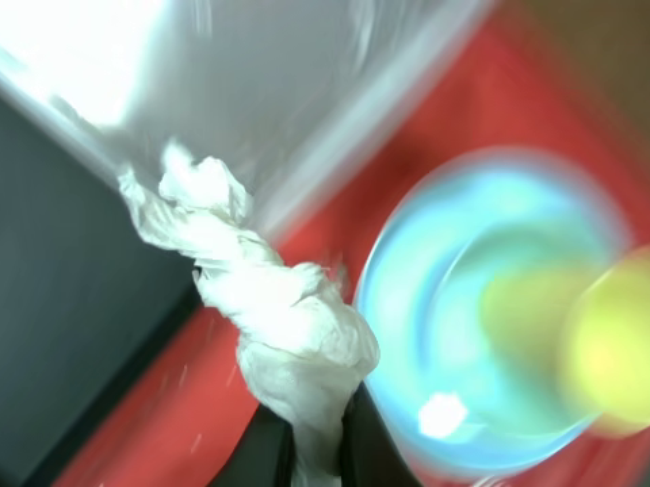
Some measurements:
How far back from the lens is the red tray at [500, 103]? Tell me briefly. Answer: About 10.7 inches from the camera.
Find the gripper displacement, left-right and up-down in the camera view, that aligns it with the red tray at [500, 103]. Answer in a sentence. Answer: Jog 4.4 inches to the right and 1.2 inches up.
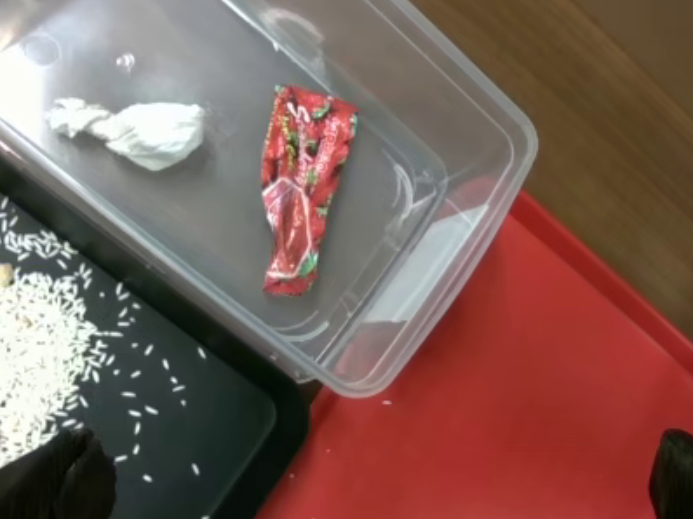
How far back from the lens is the red wrapper at [314, 124]? Tell me briefly. Answer: About 14.3 inches from the camera.
